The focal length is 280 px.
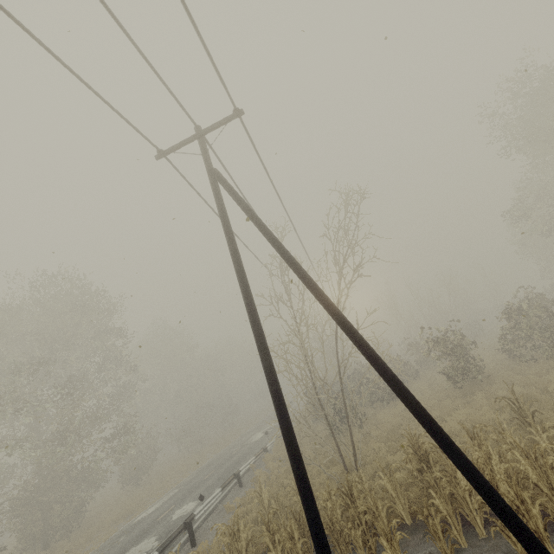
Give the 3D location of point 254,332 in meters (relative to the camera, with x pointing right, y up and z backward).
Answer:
(-0.50, -1.27, -6.32)

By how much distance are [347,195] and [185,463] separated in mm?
32928

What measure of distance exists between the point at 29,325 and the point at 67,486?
12566mm

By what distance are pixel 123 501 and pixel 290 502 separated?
19599mm

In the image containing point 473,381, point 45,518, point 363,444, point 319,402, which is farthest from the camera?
point 45,518

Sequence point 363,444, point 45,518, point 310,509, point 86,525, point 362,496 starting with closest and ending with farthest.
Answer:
point 310,509
point 362,496
point 363,444
point 45,518
point 86,525

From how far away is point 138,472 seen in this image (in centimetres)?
2784

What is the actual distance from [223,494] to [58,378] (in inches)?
654

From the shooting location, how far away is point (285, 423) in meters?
5.69

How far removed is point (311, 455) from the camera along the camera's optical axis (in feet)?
50.2

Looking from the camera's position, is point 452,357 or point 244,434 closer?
point 452,357

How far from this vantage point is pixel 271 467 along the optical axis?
16688mm

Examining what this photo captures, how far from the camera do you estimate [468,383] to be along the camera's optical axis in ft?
53.7

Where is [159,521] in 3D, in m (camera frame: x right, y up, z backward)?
(-6.29, -13.10, -14.84)

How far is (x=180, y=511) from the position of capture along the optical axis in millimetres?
15195

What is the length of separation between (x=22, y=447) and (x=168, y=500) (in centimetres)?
952

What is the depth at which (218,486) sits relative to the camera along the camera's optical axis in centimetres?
1709

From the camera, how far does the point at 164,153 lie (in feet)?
27.2

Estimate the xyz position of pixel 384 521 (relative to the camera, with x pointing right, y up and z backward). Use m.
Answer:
(2.67, -6.06, -6.86)

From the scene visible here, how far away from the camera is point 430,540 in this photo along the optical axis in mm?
7035

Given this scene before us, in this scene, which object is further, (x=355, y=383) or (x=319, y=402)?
(x=355, y=383)
